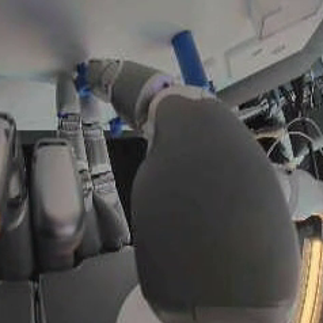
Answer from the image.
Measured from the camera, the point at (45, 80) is 11.3 cm away.
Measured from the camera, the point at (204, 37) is 14.8 cm away.
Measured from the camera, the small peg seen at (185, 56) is 12.0 cm away.
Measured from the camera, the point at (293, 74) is 49.4 cm away.
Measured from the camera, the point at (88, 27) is 8.7 cm away.
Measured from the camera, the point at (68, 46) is 9.2 cm away.
